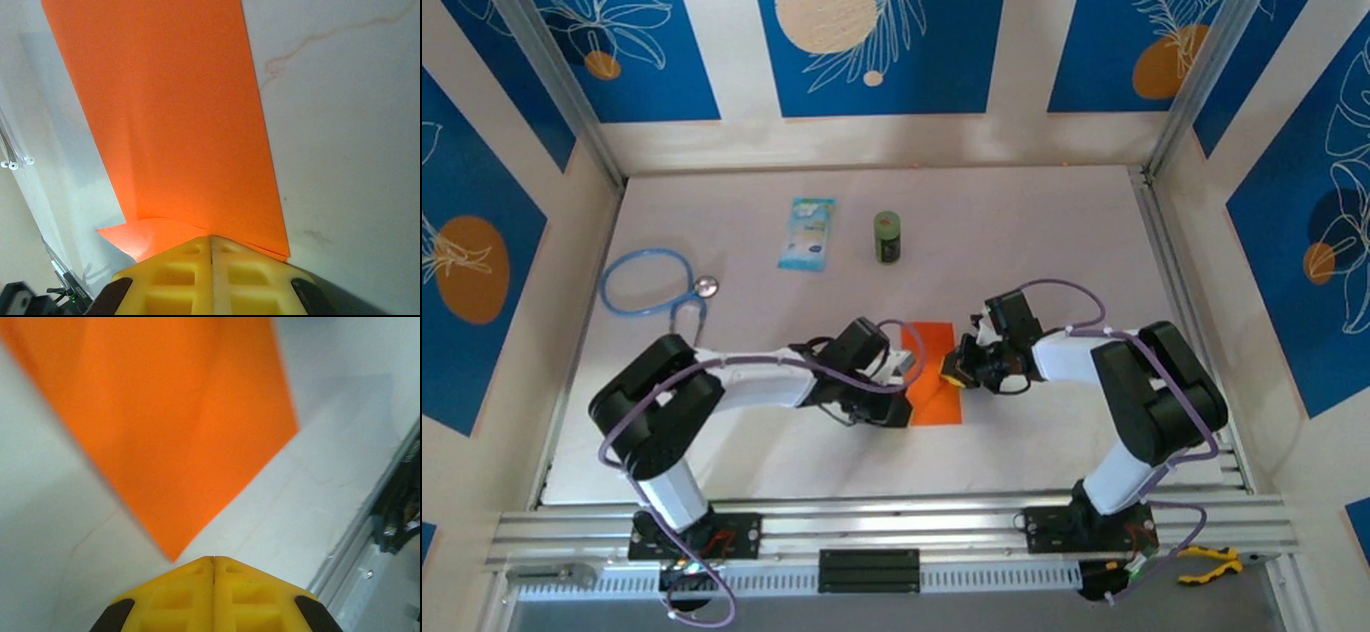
Along the gripper's pointing direction, the doubled paper at [177, 125] lies ahead of the fingertips by 1 cm.
The lateral shift required before the jaws line up with the doubled paper at [177, 125] is 1 cm left.
Pointing the TCP at the doubled paper at [177, 125] means moving it in the image up.
